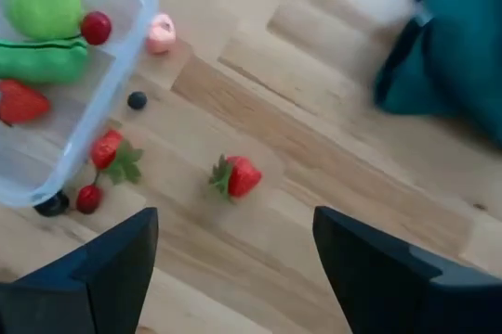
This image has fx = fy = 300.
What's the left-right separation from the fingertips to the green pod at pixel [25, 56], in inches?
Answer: To line the gripper up with the green pod at pixel [25, 56], it needs to move 5.8 in to the left.
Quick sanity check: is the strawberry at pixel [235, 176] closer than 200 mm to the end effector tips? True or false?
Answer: True
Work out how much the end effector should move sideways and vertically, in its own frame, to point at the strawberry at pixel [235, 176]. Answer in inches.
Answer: The sideways and vertical offset from the gripper's axis to the strawberry at pixel [235, 176] is 0.3 in to the right and 1.2 in down.
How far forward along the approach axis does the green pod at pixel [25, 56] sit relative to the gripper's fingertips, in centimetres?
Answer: The approach depth from the fingertips to the green pod at pixel [25, 56] is about 13.8 cm.
